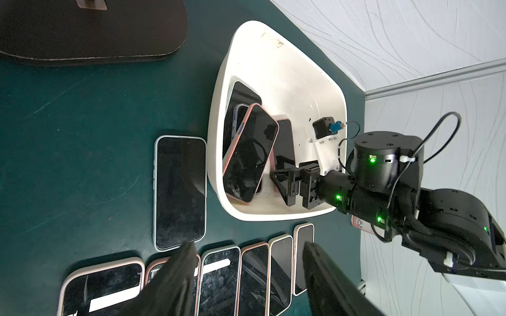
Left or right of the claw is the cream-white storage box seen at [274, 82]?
The answer is right.
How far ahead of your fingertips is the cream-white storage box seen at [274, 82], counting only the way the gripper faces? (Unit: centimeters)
34.0 centimetres from the fingertips.
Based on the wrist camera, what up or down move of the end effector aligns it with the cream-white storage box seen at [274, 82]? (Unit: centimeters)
Nudge it 4.4 centimetres up.
